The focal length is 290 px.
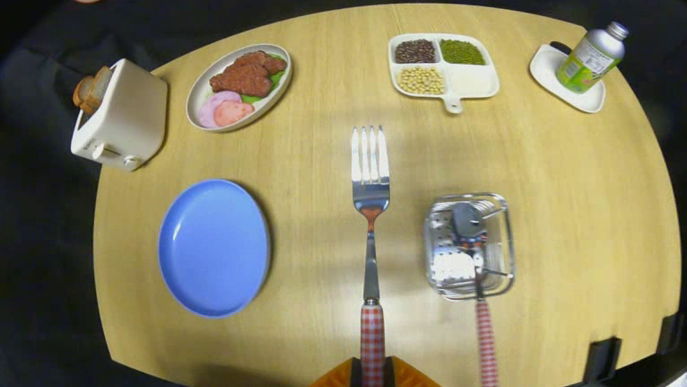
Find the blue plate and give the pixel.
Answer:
[213, 247]

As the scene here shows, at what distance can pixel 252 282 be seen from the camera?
355mm

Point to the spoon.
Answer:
[481,304]

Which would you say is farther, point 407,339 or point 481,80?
point 481,80

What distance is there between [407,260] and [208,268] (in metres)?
0.279

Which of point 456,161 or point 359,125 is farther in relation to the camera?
point 359,125

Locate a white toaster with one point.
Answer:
[120, 116]

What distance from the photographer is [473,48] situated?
379 mm

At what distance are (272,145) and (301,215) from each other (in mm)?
130

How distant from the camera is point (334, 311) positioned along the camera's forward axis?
0.330 m

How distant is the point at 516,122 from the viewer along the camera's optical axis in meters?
0.343

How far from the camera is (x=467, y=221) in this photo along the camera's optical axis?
0.254 metres

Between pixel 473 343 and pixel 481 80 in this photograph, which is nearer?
pixel 473 343

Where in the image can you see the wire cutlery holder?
(469, 246)

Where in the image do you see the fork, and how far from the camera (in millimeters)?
(370,206), 171 millimeters

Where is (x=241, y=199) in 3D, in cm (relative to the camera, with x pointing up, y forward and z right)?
(-0.6, 38.6, -13.9)

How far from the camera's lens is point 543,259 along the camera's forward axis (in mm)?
289

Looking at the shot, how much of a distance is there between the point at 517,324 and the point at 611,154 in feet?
1.054

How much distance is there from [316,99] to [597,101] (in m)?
0.444

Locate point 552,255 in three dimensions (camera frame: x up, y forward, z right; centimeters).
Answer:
(-7.6, 28.8, 25.6)

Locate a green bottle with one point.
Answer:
(593,57)

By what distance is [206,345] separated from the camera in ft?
1.182

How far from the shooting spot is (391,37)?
430mm
